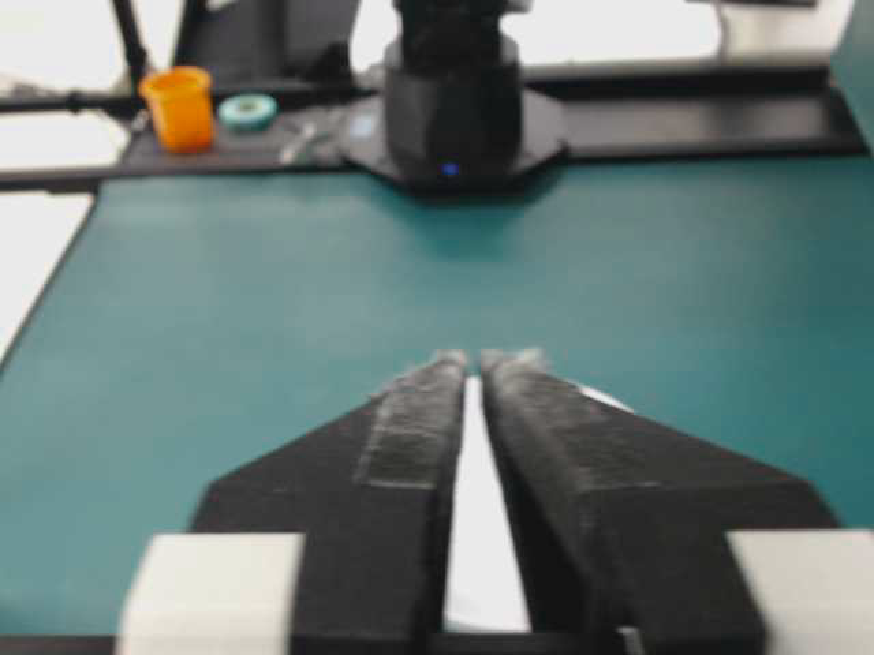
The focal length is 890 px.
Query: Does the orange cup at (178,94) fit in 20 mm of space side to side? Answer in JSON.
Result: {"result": false}
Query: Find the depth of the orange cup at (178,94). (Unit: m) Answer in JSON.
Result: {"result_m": 0.806}
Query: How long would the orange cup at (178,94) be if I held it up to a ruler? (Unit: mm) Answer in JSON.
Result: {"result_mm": 84}
